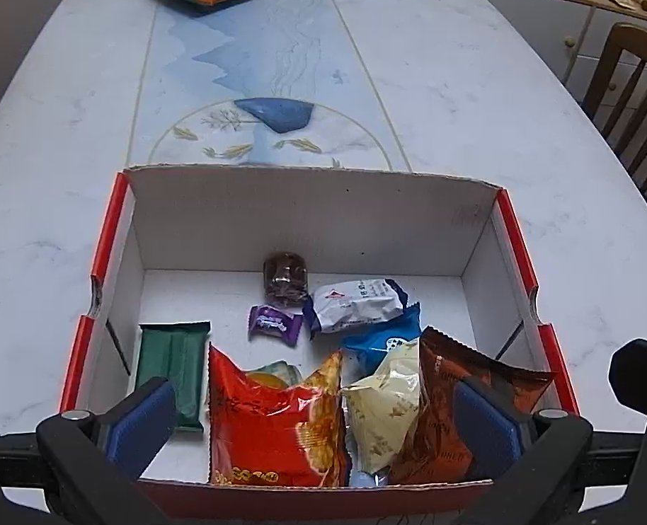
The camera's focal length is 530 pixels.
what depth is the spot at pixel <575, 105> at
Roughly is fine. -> 69 centimeters
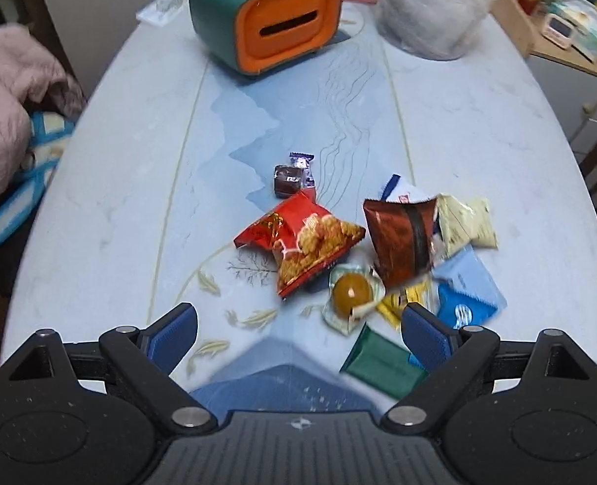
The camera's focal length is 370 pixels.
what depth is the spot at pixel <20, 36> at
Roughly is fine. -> 63 centimeters
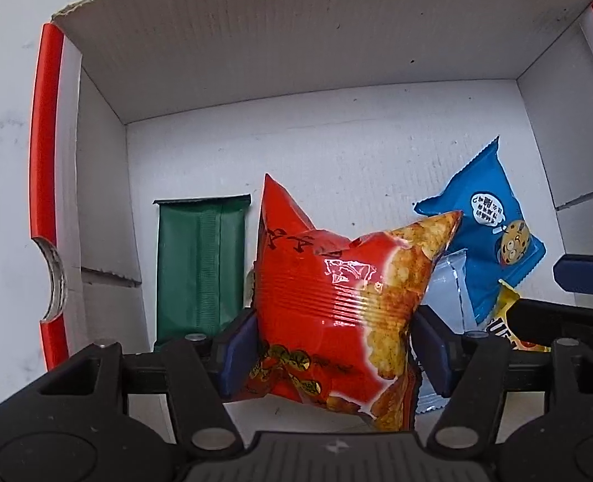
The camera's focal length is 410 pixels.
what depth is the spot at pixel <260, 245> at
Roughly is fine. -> 15 centimeters
